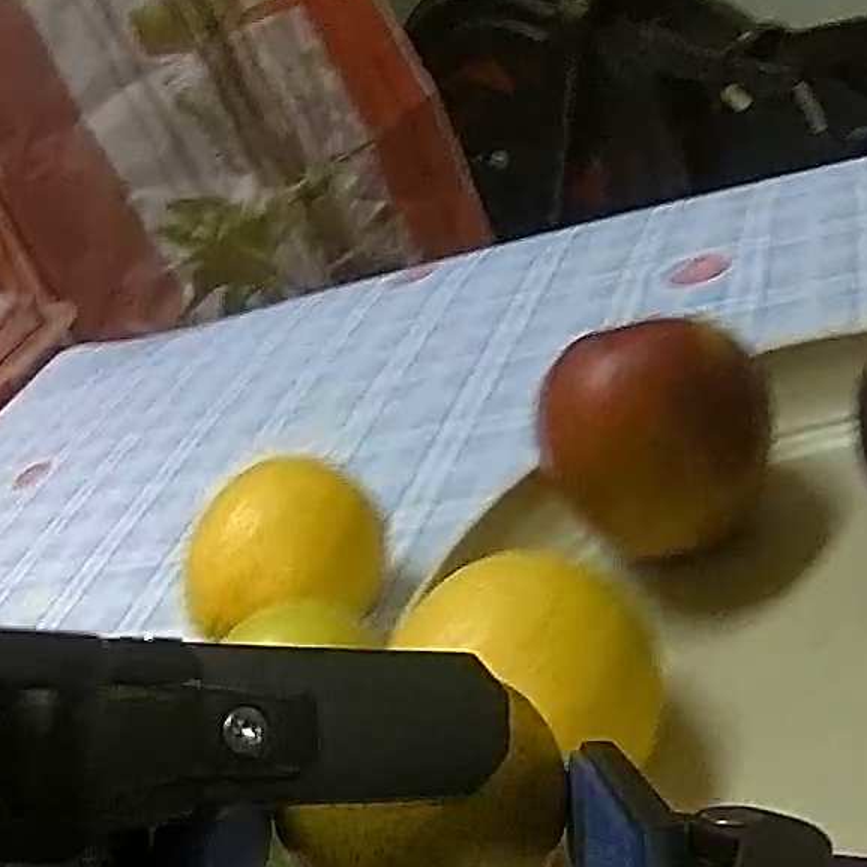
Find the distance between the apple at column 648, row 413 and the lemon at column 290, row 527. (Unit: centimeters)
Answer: 10.6
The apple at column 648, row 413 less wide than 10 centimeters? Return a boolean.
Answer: true
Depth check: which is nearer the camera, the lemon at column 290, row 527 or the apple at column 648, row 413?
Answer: apple
